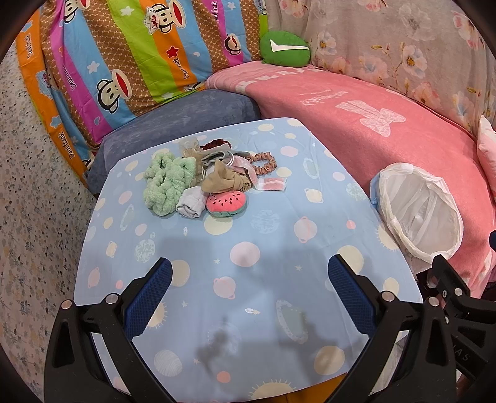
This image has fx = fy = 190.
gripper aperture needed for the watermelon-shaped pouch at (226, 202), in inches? Somewhere near 1.8 in.
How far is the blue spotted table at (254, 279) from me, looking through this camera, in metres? 0.273 m, roughly.
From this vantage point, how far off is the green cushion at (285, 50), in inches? Roughly 38.1 in.
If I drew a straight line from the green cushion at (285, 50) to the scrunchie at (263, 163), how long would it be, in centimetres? ~108.4 cm
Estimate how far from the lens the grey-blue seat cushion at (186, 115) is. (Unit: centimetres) Roughly 75.5 cm.
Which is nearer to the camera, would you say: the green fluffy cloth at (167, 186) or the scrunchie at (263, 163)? The green fluffy cloth.
